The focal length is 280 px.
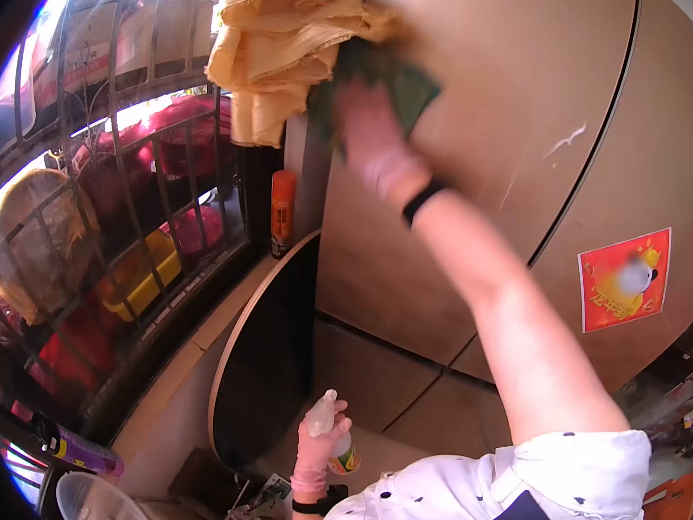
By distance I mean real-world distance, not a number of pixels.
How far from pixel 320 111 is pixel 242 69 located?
0.164 metres

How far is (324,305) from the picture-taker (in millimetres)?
689

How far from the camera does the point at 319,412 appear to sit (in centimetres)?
40.1

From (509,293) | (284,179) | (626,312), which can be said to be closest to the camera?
(509,293)

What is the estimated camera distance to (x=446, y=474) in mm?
208

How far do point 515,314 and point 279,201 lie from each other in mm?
629

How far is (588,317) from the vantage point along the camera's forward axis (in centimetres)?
37.9

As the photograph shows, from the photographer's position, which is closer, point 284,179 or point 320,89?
point 320,89

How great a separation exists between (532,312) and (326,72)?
332 millimetres

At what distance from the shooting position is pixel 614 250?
0.293 m

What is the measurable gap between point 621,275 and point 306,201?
0.785 meters

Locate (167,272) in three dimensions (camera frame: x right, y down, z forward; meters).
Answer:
(-0.493, 0.031, 0.639)

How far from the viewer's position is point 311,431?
0.376m

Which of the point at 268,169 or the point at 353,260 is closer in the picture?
the point at 353,260

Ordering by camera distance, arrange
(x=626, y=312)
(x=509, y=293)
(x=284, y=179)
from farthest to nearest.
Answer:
(x=284, y=179)
(x=626, y=312)
(x=509, y=293)

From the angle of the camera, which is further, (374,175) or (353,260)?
(353,260)

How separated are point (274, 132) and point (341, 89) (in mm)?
122

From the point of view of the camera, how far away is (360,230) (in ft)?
1.771

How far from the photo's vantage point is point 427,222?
30.4 centimetres

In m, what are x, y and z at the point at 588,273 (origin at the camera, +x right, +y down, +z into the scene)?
(0.414, 0.021, 0.338)

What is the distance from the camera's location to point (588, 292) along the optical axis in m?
0.356

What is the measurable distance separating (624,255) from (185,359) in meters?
0.925

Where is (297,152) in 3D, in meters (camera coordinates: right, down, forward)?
(-0.140, -0.295, 0.714)
